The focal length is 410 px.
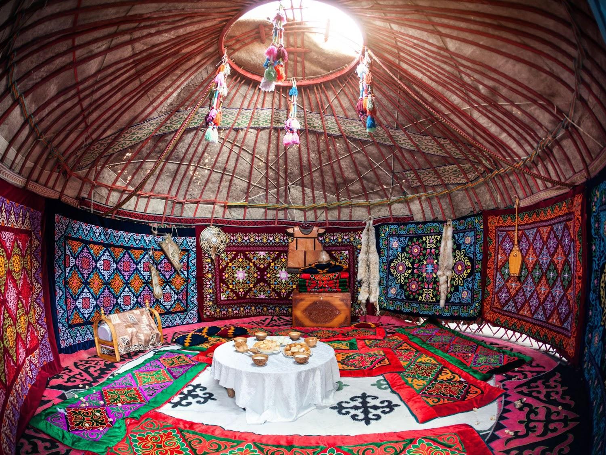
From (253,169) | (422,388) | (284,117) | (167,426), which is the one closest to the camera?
(167,426)

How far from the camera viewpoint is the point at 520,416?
119 inches

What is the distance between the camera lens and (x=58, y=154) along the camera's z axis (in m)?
4.15

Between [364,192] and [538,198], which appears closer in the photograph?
[538,198]

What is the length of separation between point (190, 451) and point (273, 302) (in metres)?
4.14

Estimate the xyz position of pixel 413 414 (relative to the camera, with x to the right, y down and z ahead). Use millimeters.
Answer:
(837, 1414, 3139)

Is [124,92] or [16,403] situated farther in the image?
[124,92]

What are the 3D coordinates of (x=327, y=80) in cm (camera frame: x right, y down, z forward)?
(28, -165, 466)

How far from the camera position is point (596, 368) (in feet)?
9.87

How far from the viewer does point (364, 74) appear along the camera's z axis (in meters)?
3.60

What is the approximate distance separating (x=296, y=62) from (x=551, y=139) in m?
2.69

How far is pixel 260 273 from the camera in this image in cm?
673

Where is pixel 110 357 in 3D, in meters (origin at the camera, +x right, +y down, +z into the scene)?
(-2.11, 1.41, 4.49)

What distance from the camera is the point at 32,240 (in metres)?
4.01

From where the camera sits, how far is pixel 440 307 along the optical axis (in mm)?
5860

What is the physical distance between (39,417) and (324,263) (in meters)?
4.27

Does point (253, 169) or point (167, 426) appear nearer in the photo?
point (167, 426)

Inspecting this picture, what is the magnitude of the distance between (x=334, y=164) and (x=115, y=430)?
450cm

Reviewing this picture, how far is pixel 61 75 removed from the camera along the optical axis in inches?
133

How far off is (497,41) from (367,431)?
3.05m

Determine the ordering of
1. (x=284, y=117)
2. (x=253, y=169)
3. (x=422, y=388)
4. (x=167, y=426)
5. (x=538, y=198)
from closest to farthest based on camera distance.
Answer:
(x=167, y=426)
(x=422, y=388)
(x=538, y=198)
(x=284, y=117)
(x=253, y=169)

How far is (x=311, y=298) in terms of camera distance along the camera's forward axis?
602 centimetres

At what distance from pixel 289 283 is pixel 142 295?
2.26 meters
